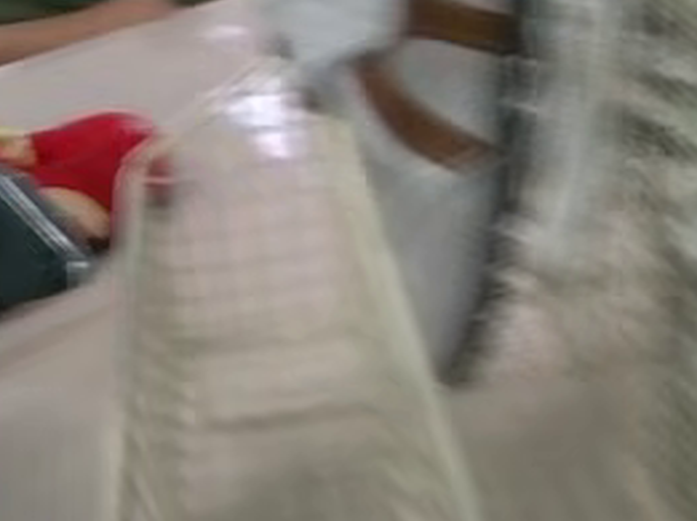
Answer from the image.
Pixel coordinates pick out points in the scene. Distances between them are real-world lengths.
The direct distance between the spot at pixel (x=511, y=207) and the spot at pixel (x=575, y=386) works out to 0.133 meters.
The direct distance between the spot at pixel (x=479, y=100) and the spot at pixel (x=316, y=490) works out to 0.155 meters.
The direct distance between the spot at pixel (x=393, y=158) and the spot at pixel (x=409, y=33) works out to 0.031 meters.
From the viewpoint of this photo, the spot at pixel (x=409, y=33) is 0.245 meters away.
